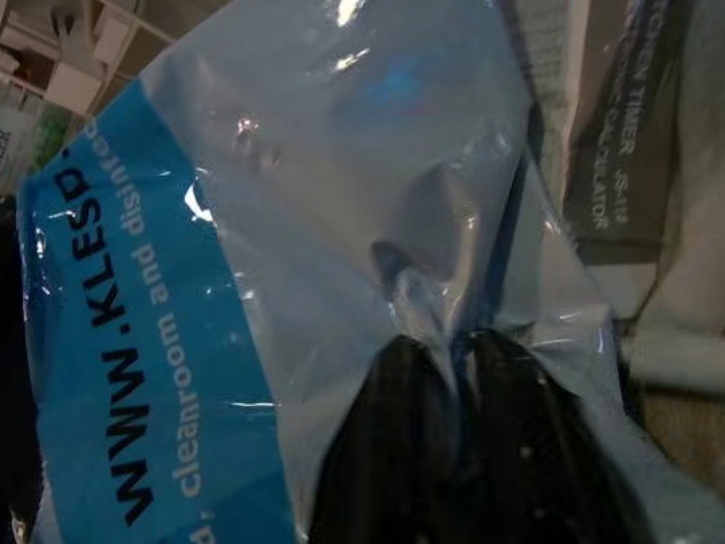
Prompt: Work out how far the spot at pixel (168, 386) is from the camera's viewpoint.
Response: Roughly 12 cm.

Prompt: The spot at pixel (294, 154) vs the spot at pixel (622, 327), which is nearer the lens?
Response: The spot at pixel (622, 327) is nearer the lens.

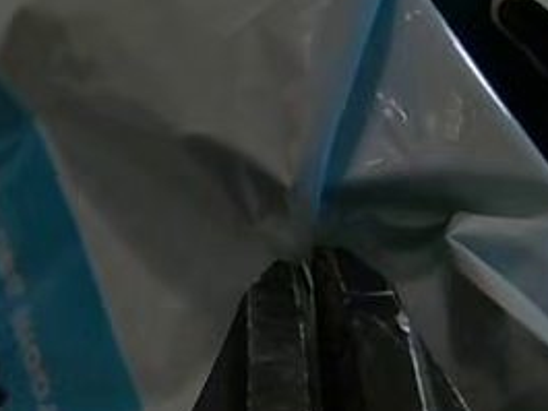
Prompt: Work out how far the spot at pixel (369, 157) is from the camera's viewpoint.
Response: Roughly 12 cm.

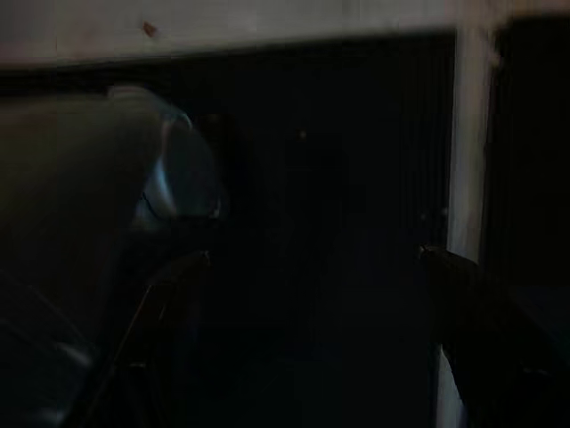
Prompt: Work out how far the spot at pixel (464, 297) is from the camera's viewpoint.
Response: Roughly 8 cm.

